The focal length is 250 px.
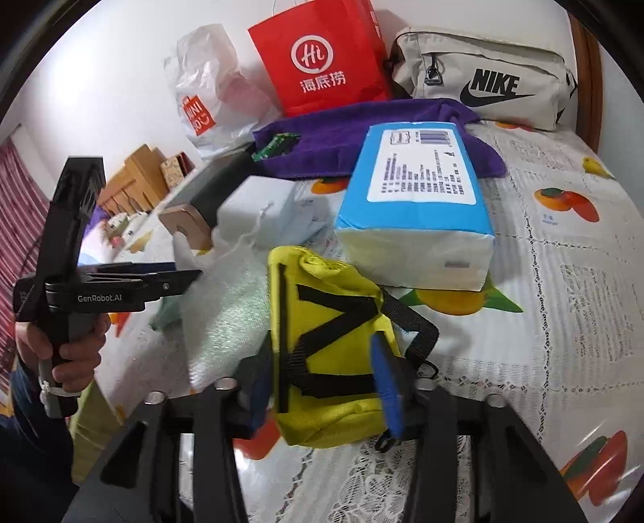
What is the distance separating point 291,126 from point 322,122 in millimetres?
66

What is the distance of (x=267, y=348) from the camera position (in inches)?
4.01

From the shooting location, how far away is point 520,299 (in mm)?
126

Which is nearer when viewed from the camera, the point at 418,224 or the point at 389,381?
the point at 389,381

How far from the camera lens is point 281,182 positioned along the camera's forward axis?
21.5 cm

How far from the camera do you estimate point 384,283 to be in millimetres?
162

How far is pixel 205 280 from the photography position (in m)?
0.162

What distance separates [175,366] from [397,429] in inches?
7.41

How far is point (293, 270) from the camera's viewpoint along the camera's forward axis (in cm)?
12.5

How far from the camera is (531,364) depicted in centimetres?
9.9

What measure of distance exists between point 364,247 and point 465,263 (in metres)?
0.060

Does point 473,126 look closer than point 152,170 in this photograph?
Yes

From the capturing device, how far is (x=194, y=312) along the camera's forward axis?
0.154 meters

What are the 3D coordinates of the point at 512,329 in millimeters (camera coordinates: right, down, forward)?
(113, 34, 118)

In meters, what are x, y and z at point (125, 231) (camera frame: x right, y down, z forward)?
(-1.081, -0.228, 0.994)

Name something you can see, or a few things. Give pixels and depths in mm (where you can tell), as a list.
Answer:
- blue tissue pack (418, 209): 122 mm
- yellow pouch (333, 354): 114 mm
- mesh bag (229, 322)

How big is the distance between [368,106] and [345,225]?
1.185ft

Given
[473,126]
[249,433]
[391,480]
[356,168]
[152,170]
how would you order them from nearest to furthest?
[249,433], [391,480], [356,168], [473,126], [152,170]
